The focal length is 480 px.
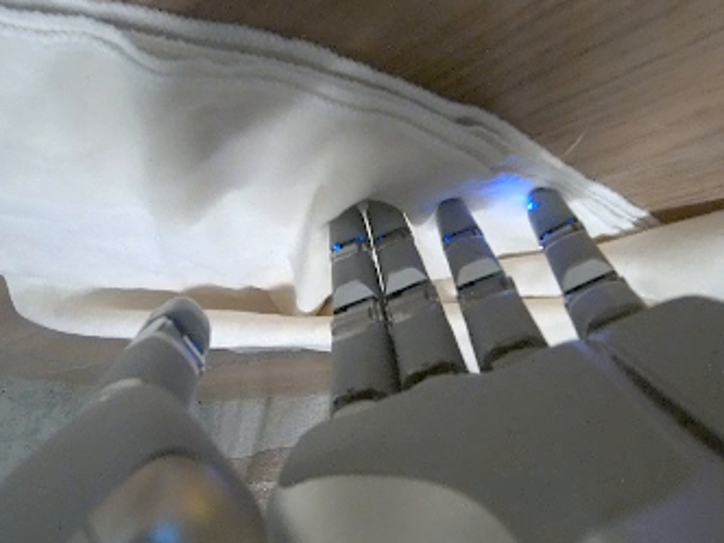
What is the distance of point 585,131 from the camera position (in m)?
0.158

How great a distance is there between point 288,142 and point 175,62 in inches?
1.53

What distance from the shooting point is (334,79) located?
0.135 meters

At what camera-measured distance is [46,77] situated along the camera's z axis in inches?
5.21

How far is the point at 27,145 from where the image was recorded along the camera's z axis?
158mm

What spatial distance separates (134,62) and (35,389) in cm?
84.4

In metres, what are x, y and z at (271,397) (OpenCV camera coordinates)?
(-0.168, 0.213, 0.893)

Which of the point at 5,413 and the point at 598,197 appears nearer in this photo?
the point at 598,197

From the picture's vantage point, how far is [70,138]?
15.4cm

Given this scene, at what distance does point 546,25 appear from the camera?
0.395ft

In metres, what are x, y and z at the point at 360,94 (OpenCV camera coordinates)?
(-0.001, -0.047, 0.138)

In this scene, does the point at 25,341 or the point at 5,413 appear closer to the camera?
the point at 25,341

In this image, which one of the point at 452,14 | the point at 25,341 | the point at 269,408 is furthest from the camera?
the point at 269,408

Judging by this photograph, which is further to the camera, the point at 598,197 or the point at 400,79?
the point at 598,197

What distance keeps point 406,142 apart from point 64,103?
10.4 centimetres

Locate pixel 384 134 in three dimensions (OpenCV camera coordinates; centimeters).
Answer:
(0.7, -3.8, 14.5)

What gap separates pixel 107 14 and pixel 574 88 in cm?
12.7

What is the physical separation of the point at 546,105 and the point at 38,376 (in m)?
0.839

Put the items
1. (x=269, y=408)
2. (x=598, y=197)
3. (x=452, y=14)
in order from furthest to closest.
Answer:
(x=269, y=408)
(x=598, y=197)
(x=452, y=14)

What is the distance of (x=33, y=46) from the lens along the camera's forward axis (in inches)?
4.91

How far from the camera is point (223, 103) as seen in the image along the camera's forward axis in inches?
5.39

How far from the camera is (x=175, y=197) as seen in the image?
178mm

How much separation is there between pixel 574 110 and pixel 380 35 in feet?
0.213
